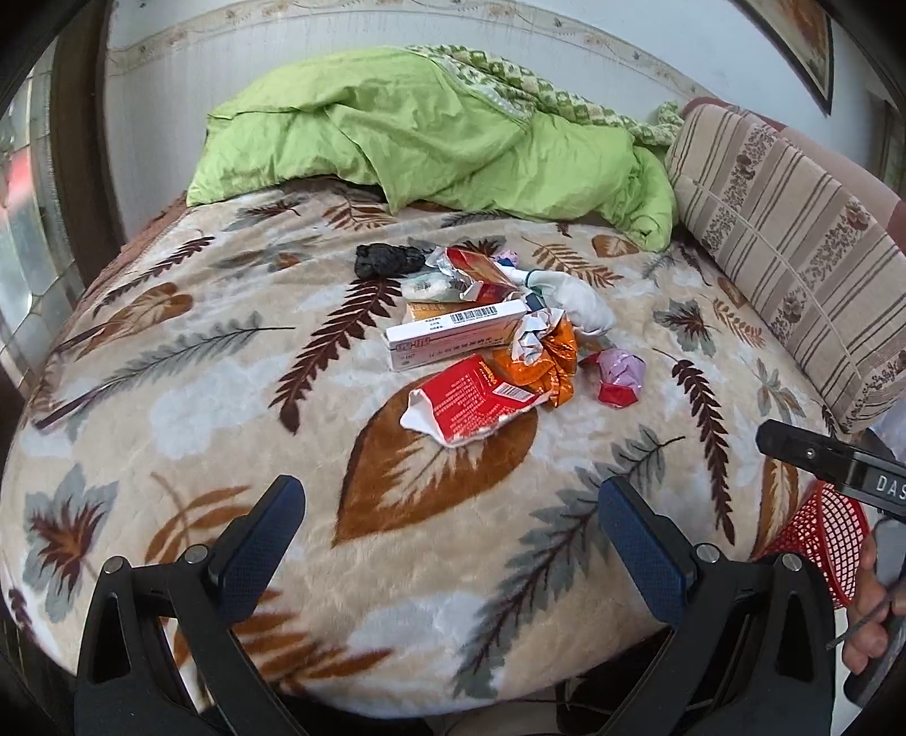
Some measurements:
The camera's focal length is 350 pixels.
I'd like to know the distance between the leaf-patterned beige plush blanket at column 435, row 581 and the long white carton at column 439, row 338. Give it in m. A rough figure will do.
Measured point to point, the leaf-patterned beige plush blanket at column 435, row 581 and the long white carton at column 439, row 338 are 0.17 m apart.
Need the long white carton at column 439, row 338's length. Give it in m. A rough figure will do.
Measured along its longest side, the long white carton at column 439, row 338 is about 0.11 m.
Estimate how far from the lens the long white carton at column 439, row 338 is. Give it in m. A rough figure will do.
The long white carton at column 439, row 338 has a depth from the camera of 0.26 m.
